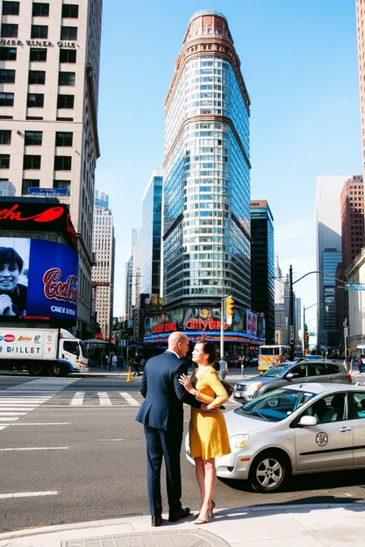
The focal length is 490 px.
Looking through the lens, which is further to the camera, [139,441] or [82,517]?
[139,441]

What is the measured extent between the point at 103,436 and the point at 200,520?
5.97 meters

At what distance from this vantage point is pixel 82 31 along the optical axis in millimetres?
61000

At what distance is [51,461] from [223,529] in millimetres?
4347

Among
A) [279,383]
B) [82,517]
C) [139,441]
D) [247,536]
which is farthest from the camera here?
[279,383]

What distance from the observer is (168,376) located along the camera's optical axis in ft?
16.9

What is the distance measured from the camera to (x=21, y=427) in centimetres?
1148

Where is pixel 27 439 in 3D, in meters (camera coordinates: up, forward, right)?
(-3.44, 10.08, -3.20)

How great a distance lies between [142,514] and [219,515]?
103 centimetres

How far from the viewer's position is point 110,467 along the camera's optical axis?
8055mm

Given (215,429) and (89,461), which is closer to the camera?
(215,429)

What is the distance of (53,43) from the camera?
60.8 metres

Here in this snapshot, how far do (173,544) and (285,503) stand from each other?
227cm

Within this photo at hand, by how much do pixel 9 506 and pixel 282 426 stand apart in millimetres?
3855

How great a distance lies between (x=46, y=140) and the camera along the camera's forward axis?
2319 inches

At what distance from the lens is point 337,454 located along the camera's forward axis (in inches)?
292

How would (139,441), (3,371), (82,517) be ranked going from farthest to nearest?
1. (3,371)
2. (139,441)
3. (82,517)

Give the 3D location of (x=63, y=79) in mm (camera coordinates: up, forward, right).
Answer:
(24072, 60406, -14726)

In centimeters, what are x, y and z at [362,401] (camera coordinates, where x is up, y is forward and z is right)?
(-208, 796, 294)

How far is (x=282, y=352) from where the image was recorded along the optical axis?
157 feet

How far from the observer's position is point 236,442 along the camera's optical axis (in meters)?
6.93

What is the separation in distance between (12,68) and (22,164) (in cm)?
1253

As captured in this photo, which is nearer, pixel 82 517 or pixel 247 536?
pixel 247 536
